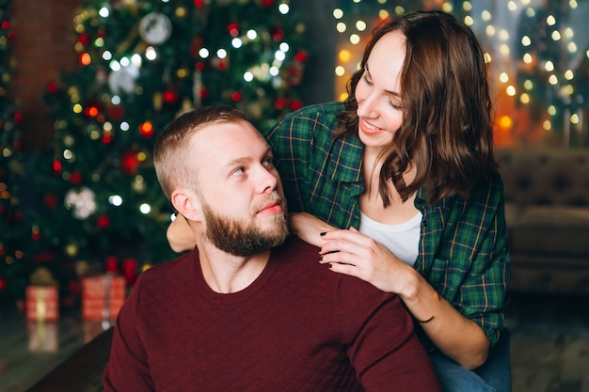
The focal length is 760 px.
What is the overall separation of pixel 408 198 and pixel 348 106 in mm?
277

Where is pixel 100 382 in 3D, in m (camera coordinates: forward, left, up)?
(1.55, 0.40, -0.38)

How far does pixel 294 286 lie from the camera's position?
1.52 meters

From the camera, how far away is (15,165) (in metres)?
4.49

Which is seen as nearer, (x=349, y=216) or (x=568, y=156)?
(x=349, y=216)

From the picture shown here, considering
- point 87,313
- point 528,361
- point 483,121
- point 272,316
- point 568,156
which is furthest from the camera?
point 568,156

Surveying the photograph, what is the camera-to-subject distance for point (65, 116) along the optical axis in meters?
4.46

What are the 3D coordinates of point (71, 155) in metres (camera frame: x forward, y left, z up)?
(4.49, 1.32, 0.24)

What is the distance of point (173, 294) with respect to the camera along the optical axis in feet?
5.23

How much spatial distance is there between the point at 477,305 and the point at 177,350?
704 mm

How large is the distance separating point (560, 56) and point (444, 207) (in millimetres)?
3770

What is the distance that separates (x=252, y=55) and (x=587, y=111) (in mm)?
2377

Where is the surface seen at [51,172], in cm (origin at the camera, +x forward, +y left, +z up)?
(454, 146, 14)

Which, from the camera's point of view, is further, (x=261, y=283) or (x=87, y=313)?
(x=87, y=313)

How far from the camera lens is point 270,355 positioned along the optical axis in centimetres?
146

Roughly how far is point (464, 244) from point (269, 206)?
1.73ft

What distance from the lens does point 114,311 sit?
435 cm

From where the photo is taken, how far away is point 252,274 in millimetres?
1568

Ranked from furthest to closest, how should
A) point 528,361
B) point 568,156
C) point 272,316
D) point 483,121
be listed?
point 568,156, point 528,361, point 483,121, point 272,316

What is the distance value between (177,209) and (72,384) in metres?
0.41

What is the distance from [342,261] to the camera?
1.50 meters

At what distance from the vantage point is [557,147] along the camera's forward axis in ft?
17.2
